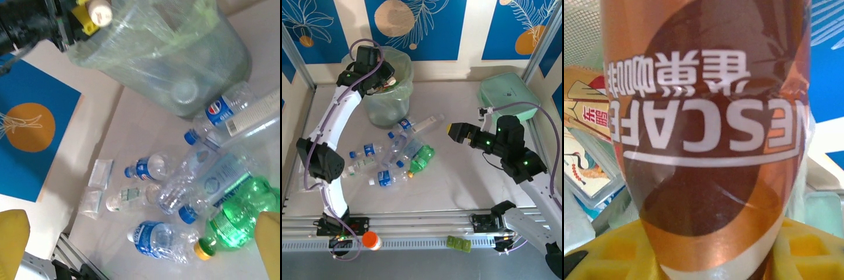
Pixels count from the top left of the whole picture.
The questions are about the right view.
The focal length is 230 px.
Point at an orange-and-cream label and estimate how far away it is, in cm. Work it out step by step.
Position in the image: (574, 102)
Opposite edges: (575, 65), (578, 129)
Apparent size = sqrt((578 - 575)**2 + (129 - 65)**2) = 64 px
Actual size ~ 5.5 cm
Depth = focal length * actual size / apparent size = 230 * 5.5 / 64 = 19.8 cm
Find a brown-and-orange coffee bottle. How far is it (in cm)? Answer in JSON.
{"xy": [705, 146], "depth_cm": 5.4}
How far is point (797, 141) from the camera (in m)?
0.06
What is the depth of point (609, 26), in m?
0.06
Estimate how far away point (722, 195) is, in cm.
5.6
